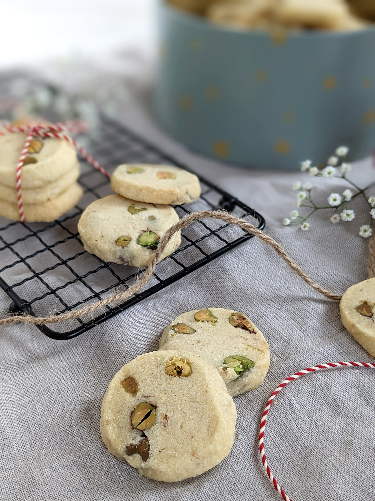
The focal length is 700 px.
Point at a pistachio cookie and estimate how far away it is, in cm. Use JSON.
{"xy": [168, 415], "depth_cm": 25.7}
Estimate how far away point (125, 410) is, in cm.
26.1
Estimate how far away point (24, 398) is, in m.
0.28
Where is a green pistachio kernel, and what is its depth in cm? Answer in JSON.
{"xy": [239, 364], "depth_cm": 27.7}
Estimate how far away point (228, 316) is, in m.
0.30
